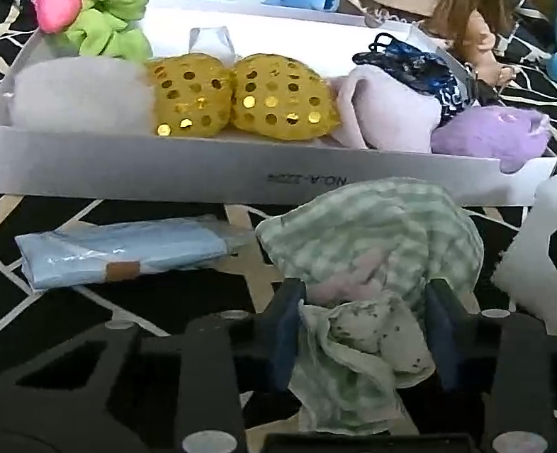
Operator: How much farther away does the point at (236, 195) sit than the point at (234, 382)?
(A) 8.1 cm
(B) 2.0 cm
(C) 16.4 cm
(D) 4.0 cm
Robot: (C)
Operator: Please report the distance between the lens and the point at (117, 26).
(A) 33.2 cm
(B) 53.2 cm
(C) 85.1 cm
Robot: (A)
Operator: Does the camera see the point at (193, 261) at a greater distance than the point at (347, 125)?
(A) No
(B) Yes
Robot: (A)
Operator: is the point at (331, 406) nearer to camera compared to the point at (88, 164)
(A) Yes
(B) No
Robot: (A)
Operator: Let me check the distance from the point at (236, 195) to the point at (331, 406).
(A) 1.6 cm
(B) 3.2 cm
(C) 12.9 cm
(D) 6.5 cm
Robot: (C)
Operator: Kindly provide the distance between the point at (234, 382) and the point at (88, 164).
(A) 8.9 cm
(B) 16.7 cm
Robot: (B)
